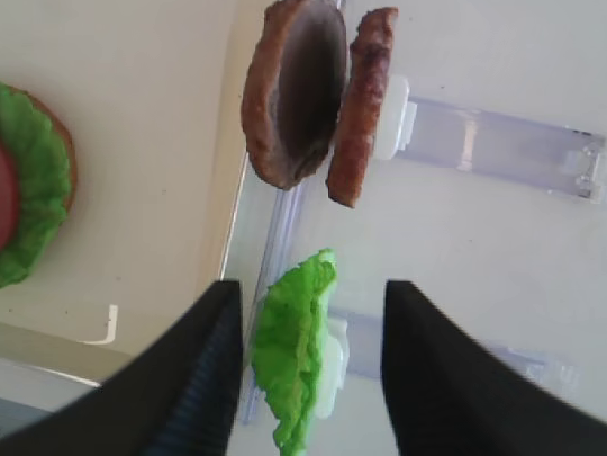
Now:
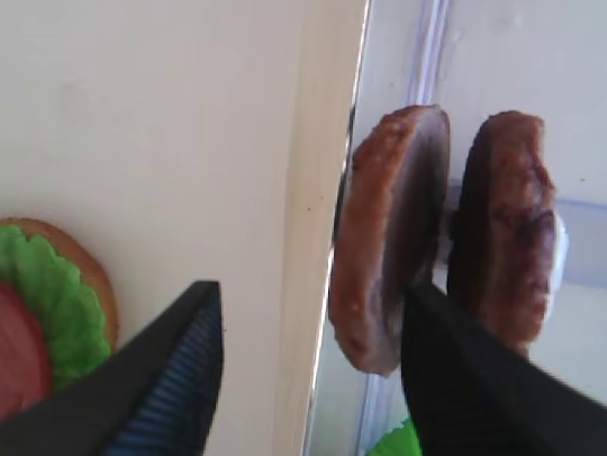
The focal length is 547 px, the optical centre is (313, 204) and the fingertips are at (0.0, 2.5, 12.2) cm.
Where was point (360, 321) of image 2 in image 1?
[262, 121]
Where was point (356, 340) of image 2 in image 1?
[259, 140]
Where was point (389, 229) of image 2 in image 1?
[285, 58]
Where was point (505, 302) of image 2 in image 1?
[355, 105]
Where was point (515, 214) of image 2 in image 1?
[364, 47]
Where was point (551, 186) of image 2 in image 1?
[391, 36]
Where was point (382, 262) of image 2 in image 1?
[278, 78]
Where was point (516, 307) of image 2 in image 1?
[361, 108]
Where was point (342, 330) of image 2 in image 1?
[250, 132]
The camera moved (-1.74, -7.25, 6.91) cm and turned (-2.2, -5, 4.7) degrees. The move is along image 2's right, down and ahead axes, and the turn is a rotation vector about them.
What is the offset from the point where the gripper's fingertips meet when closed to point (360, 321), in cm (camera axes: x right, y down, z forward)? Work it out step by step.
Same point in image 1: (262, 121)
Lens distortion: small
With the camera's turn undone = (262, 121) rotated by (2.2, 5, -4.7) degrees = (302, 102)
Disparity in y = 102 − 321 = -219 px
Pixels from centre = 102 − 204 = -102 px
Depth = (focal length × move down − pixels from centre × move ahead) / disparity = (547 × (-7.25) − (-102) × 6.91) / (-219) = (-3965.75 − (-704.82)) / (-219) = -3260.93 / (-219) = 14.9 cm
Right of the camera = (x − centre x) × depth / focal length = (360 − 313) × 14.9 / 547 = 1.3 cm
Down from the camera = (y − centre y) × depth / focal length = (321 − 204) × 14.9 / 547 = 3.2 cm
Offset = (right, down, depth) − fingertips = (1.3, 3.2, 14.9) − (0.0, 2.5, 12.2) = (1.3, 0.7, 2.7) cm
If I closed now, would that point be between the fingertips? no
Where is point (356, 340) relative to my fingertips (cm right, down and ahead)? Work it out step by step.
Same point in image 1: (259, 140)
Lens distortion: small
With the camera's turn undone = (259, 140) rotated by (2.2, 5, -4.7) degrees = (301, 122)
Disparity in y = 122 − 340 = -218 px
Pixels from centre = 122 − 204 = -82 px
Depth = (focal length × move down − pixels from centre × move ahead) / disparity = (547 × (-7.25) − (-82) × 6.91) / (-218) = (-3965.75 − (-566.62)) / (-218) = -3399.13 / (-218) = 15.6 cm
Right of the camera = (x − centre x) × depth / focal length = (356 − 313) × 15.6 / 547 = 1.2 cm
Down from the camera = (y − centre y) × depth / focal length = (340 − 204) × 15.6 / 547 = 3.9 cm
Offset = (right, down, depth) − fingertips = (1.2, 3.9, 15.6) − (0.0, 2.5, 12.2) = (1.2, 1.4, 3.4) cm
If I closed now, would that point be between the fingertips? no
